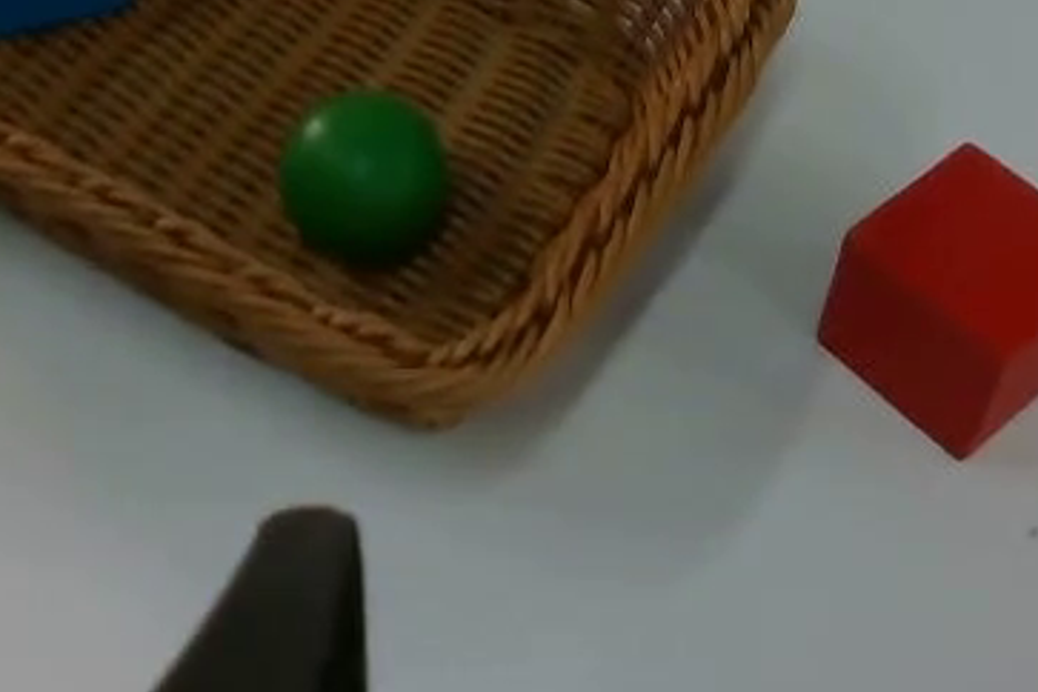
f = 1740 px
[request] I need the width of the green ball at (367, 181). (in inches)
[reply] 1.8 in
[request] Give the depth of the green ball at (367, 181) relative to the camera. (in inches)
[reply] 17.7 in
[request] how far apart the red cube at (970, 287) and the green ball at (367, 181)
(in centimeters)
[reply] 15.1 cm
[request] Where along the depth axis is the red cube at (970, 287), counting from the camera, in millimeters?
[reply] 422 mm
